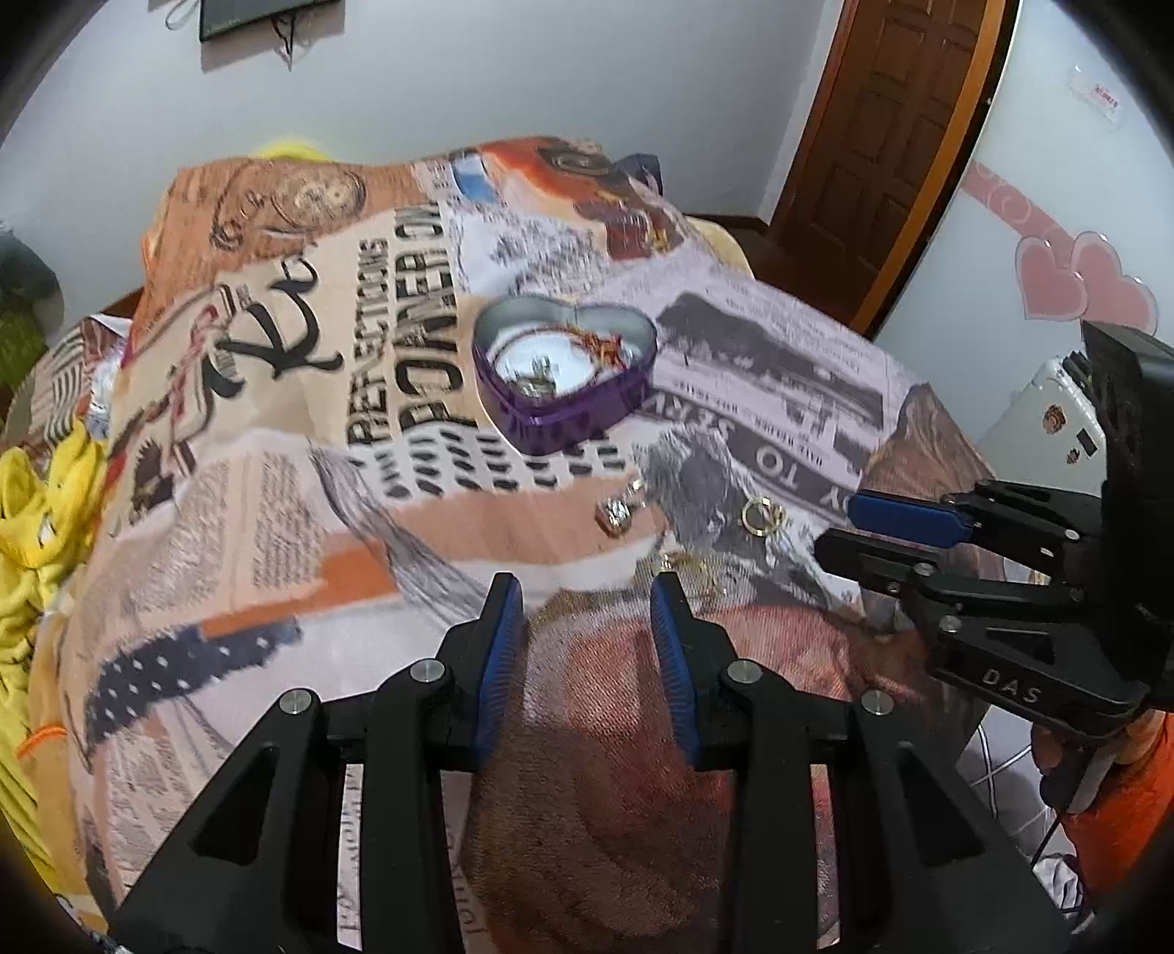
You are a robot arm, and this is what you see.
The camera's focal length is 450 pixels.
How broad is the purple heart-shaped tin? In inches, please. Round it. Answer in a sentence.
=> Side to side, the width of the purple heart-shaped tin is about 4 inches.
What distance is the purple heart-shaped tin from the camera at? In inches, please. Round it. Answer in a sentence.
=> From the lens, the purple heart-shaped tin is about 8 inches away.
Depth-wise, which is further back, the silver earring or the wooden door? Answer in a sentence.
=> Between the silver earring and the wooden door, the greater distance from the camera belongs to the wooden door.
